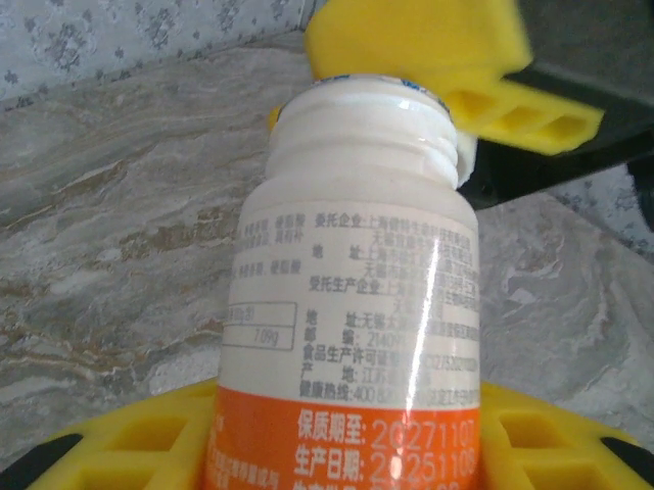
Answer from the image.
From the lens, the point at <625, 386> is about 400 mm away.
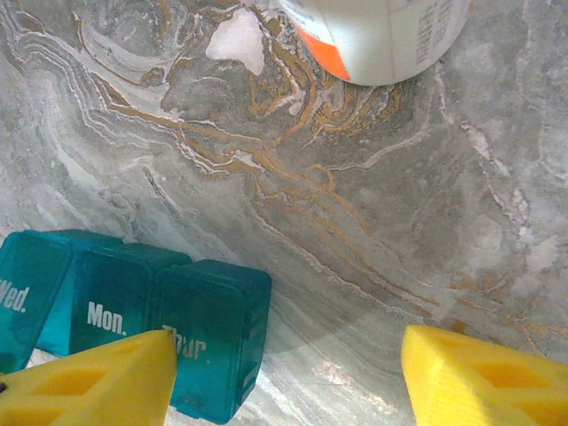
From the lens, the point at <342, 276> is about 103 mm away.
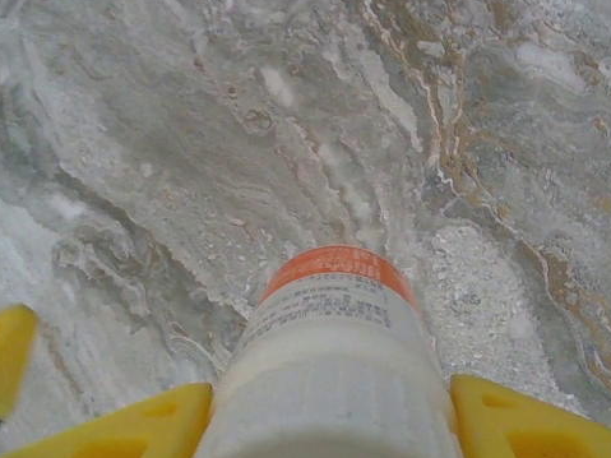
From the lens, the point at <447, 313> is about 270 mm away.
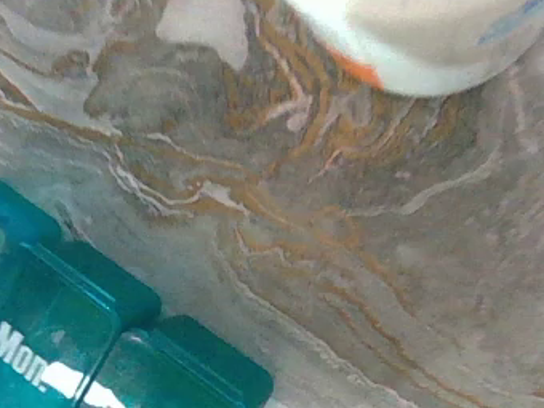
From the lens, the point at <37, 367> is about 115 mm away.
